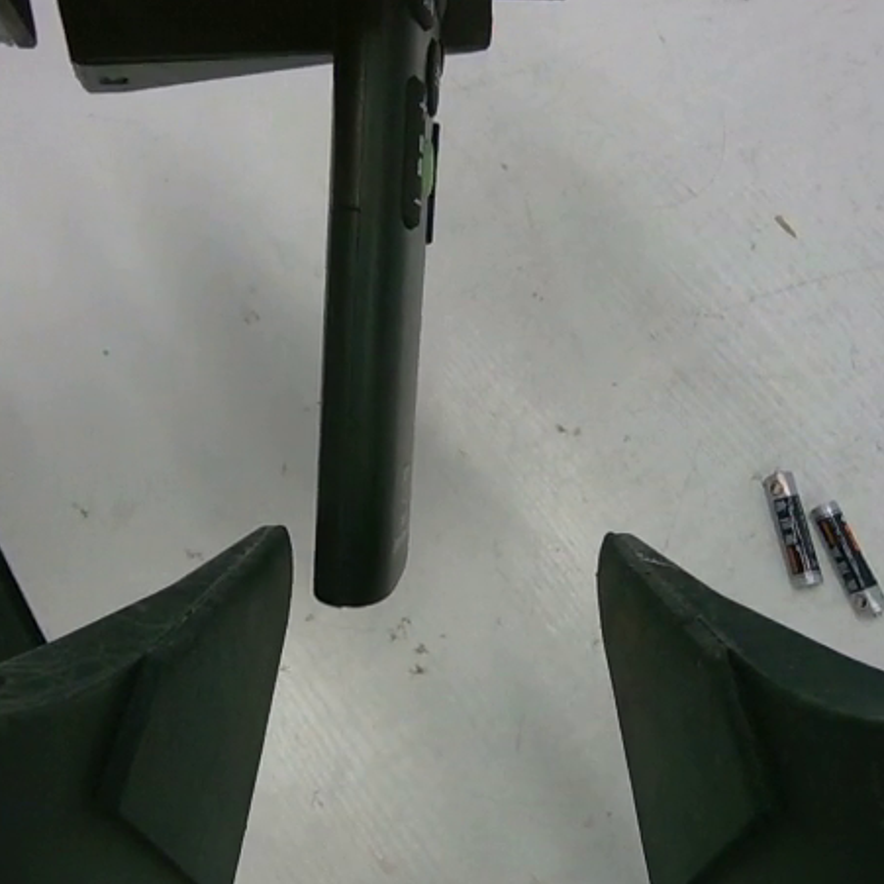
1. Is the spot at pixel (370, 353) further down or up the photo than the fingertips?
Up.
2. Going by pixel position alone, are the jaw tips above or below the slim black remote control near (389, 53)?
Below.
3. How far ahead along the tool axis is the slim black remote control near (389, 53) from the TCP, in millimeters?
34mm.
